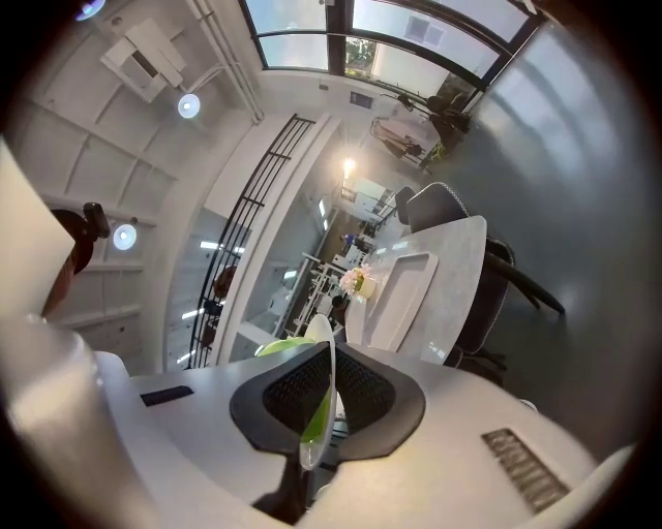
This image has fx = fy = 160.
(1) Which object, the spot at pixel column 434, row 278 or the spot at pixel column 273, row 238, has more distance to the camera?
Solution: It would be the spot at pixel column 273, row 238.
(2) Which object, the spot at pixel column 201, row 257 or the spot at pixel column 251, row 158, has more distance to the camera?
Solution: It would be the spot at pixel column 201, row 257.
(3) Which object, the spot at pixel column 272, row 207 or the spot at pixel column 397, row 185, has more distance to the camera?
Solution: It would be the spot at pixel column 397, row 185.
(4) Let me know the depth of the spot at pixel column 298, row 153. Use metres. Roughly is fine.
Solution: I'd estimate 2.9 m.
(5) how far between the spot at pixel column 272, row 207 and the spot at pixel column 251, row 158
Use metres. Roughly is fine.
Solution: Looks like 1.8 m.
